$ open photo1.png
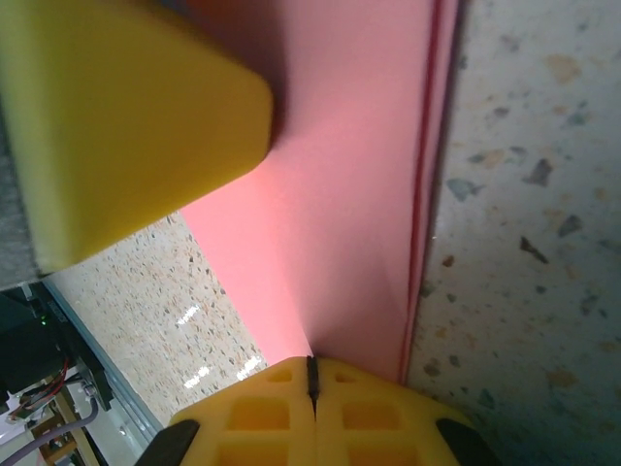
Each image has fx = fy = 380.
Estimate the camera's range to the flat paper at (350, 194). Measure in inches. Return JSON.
{"value_in": 2.6}
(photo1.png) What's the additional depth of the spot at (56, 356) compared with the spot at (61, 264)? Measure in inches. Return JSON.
{"value_in": 13.4}
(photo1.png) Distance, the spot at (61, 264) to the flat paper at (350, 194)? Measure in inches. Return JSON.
{"value_in": 1.7}
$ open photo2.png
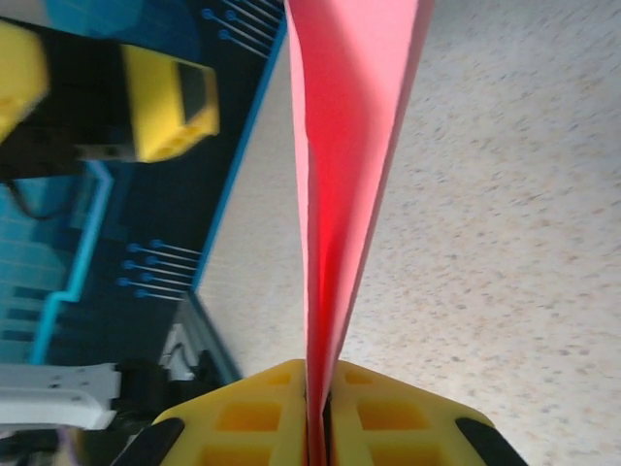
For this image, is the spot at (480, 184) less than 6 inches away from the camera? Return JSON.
{"value": false}
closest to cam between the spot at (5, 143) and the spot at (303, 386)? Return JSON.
{"value": "spot at (303, 386)"}
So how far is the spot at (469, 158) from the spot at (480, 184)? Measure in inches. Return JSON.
{"value_in": 1.0}
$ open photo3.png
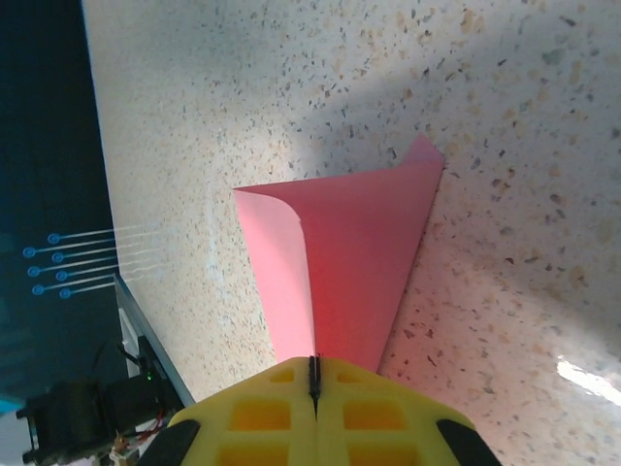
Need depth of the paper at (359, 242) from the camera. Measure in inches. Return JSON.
{"value_in": 4.3}
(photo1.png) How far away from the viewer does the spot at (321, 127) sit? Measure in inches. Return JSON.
{"value_in": 2.5}
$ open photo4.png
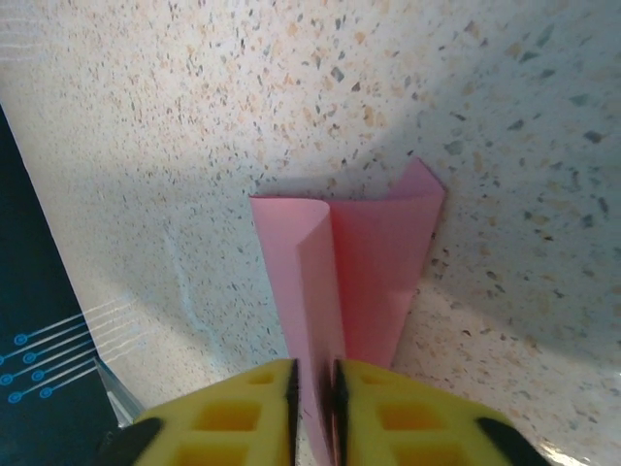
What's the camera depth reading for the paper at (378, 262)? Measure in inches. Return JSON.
{"value_in": 4.5}
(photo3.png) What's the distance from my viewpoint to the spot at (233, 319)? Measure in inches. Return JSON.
{"value_in": 10.8}
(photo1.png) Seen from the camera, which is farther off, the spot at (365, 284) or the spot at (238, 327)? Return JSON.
{"value": "spot at (238, 327)"}
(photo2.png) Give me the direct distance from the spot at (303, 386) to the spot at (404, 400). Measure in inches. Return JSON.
{"value_in": 0.8}
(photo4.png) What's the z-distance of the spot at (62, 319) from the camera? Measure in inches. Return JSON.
{"value_in": 26.4}
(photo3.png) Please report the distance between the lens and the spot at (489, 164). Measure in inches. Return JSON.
{"value_in": 4.1}
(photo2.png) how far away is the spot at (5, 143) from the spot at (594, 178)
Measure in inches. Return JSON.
{"value_in": 12.1}
